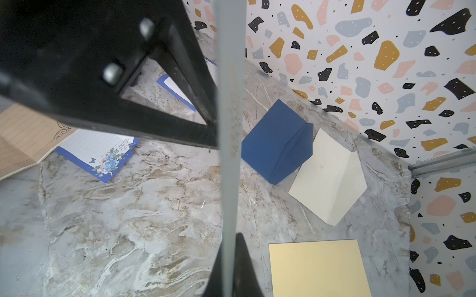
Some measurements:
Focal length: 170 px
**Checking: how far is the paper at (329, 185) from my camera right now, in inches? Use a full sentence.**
The z-distance from the camera to the paper at (329, 185) is 16.8in.

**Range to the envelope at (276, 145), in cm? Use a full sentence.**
The camera is separated from the envelope at (276, 145) by 43.9cm.

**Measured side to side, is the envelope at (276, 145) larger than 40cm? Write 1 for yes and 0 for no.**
0

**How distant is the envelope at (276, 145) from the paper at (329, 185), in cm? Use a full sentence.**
Between the paper at (329, 185) and the envelope at (276, 145), the distance is 16.3cm.

